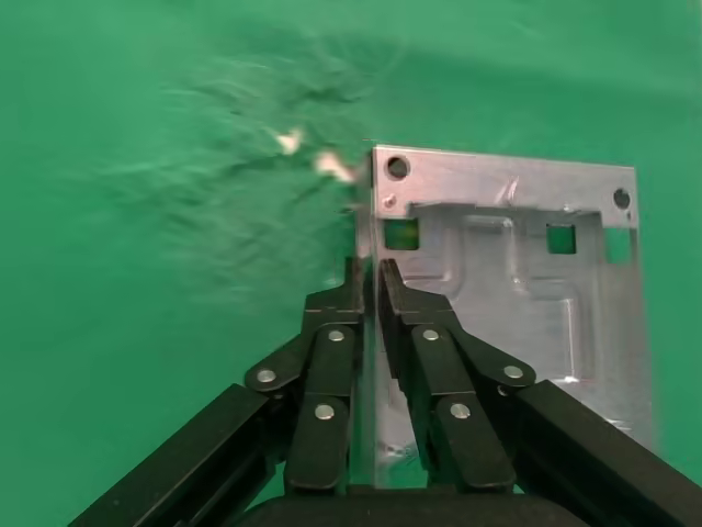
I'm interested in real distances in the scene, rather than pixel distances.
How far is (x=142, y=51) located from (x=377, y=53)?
89mm

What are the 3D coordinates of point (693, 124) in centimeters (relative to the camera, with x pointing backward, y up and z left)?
(-23.9, 7.0, -17.2)

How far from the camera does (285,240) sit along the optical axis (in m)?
0.176

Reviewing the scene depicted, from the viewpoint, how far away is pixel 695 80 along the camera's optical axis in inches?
9.56

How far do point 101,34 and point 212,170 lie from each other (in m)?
0.060

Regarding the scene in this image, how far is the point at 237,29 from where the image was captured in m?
0.179

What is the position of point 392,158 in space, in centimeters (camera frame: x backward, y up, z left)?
(-15.7, 3.4, -1.3)

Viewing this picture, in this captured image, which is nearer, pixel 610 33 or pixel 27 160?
pixel 27 160

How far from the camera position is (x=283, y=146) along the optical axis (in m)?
0.179

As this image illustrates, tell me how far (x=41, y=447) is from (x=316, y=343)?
0.342 feet

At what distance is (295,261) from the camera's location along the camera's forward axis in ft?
0.577

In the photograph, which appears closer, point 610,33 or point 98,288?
point 98,288

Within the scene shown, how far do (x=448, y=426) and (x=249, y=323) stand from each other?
0.100 m

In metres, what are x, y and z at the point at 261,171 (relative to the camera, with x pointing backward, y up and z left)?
(-0.176, 0.034, 0.033)

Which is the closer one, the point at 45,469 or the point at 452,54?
the point at 45,469

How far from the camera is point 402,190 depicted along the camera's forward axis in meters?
0.155

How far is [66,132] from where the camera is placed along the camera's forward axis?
15.9cm

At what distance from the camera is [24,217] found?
153 millimetres

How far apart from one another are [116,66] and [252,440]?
142 millimetres

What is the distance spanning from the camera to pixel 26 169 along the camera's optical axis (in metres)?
0.154

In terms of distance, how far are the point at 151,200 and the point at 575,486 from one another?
0.485ft
